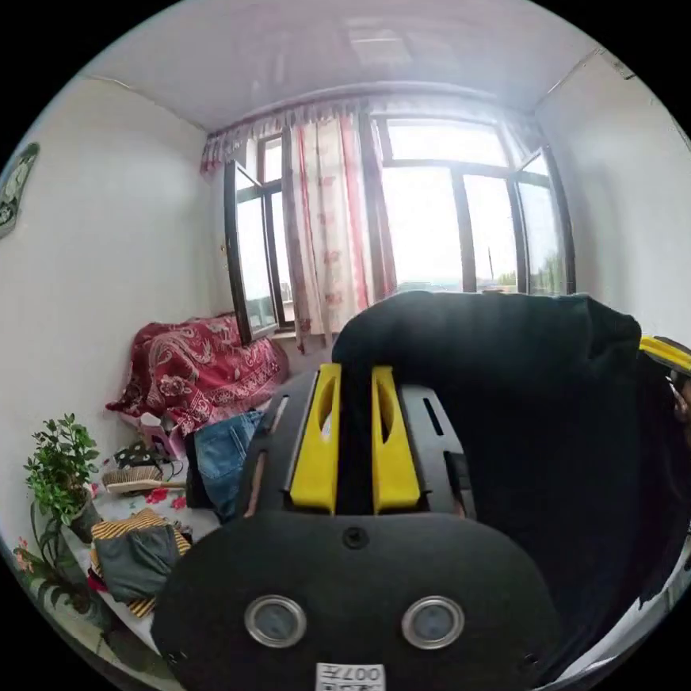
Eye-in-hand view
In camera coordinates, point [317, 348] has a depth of 1.9m.
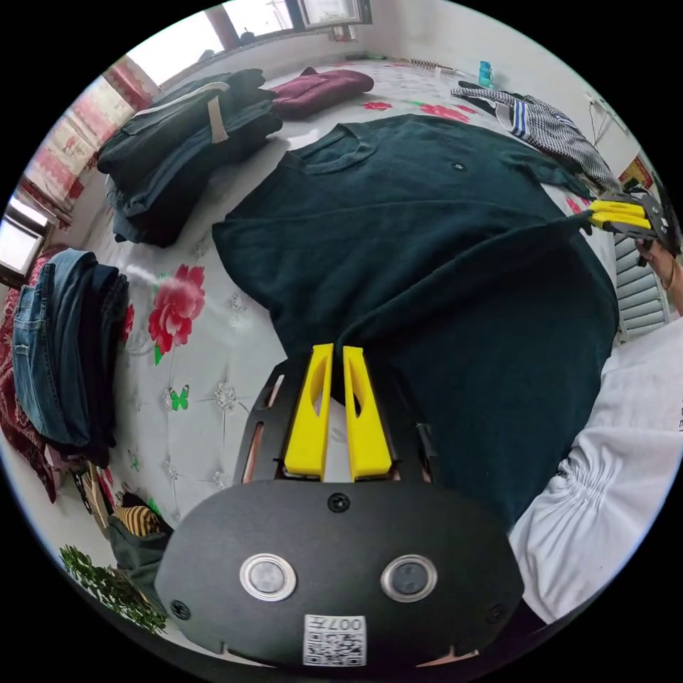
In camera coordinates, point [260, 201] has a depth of 0.2m.
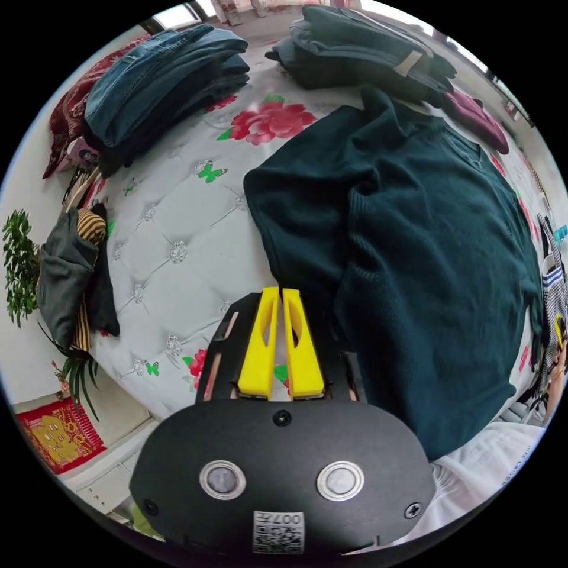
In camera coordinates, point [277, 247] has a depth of 0.2m.
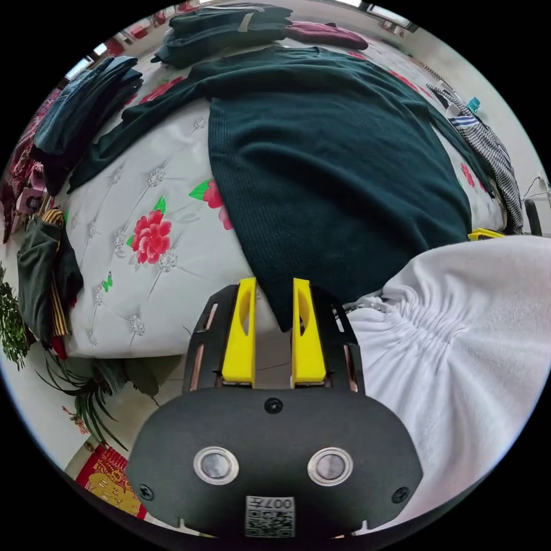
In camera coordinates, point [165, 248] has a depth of 0.2m.
